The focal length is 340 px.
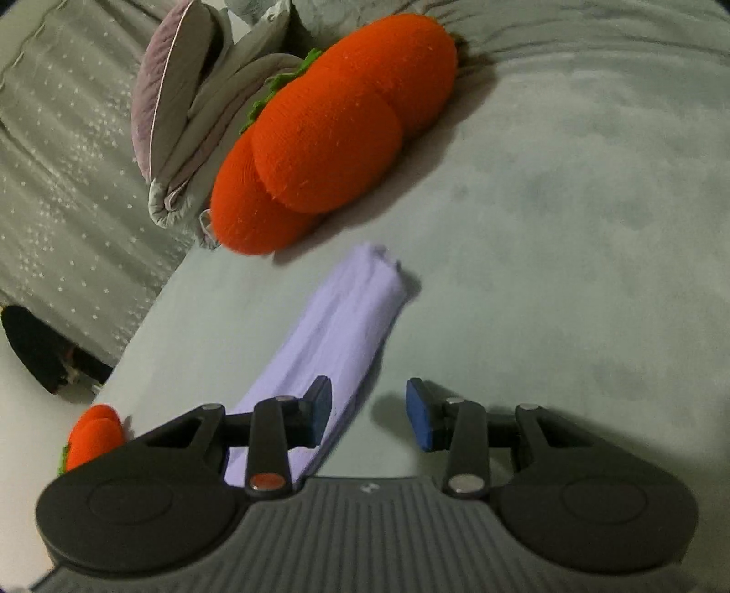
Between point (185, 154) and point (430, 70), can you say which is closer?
point (430, 70)

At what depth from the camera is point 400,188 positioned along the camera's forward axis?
0.269m

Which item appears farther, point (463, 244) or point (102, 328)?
point (102, 328)

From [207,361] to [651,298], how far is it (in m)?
0.418

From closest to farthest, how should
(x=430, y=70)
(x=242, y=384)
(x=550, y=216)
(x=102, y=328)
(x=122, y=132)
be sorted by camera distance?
(x=550, y=216), (x=430, y=70), (x=242, y=384), (x=122, y=132), (x=102, y=328)

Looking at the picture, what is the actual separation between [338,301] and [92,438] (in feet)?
1.746

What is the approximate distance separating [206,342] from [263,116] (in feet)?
0.957

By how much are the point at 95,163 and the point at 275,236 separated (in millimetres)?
2195

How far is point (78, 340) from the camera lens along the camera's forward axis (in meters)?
1.861

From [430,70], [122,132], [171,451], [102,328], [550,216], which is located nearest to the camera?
[171,451]

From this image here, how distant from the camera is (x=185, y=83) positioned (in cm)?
51.4

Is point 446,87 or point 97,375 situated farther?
point 97,375

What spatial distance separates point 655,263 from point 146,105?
0.783 metres

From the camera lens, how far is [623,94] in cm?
13.7

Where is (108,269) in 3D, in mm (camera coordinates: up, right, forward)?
(225, -1778, 1821)

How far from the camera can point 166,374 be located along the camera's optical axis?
49.1 centimetres

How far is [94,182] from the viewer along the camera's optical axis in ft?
5.087

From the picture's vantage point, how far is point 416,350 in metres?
0.170

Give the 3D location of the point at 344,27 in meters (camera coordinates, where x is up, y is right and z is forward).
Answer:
(0.540, -0.046, 0.505)

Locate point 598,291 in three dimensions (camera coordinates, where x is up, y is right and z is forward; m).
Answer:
(0.004, 0.095, 0.116)

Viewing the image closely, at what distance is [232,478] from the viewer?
18.6cm

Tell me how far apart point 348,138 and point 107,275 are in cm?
239.0

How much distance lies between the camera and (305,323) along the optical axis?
248 mm
